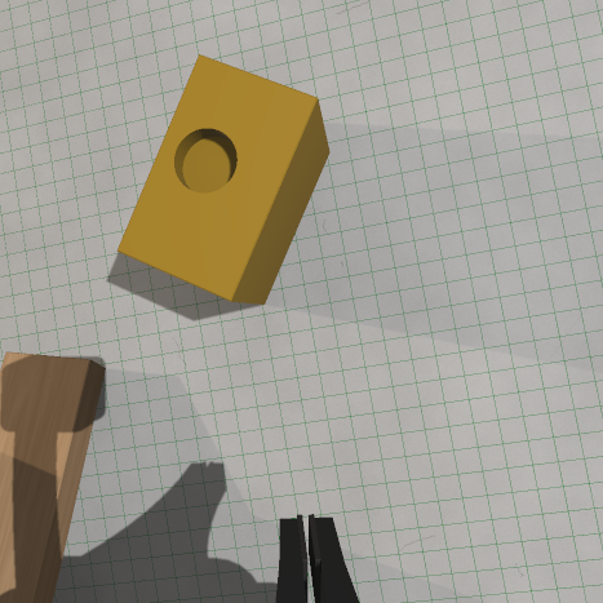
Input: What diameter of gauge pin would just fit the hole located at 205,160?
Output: 2.3 cm
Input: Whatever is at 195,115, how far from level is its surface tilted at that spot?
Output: 0 deg
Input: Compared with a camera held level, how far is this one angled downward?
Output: 83 deg
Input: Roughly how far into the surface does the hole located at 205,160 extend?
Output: 1.0 cm
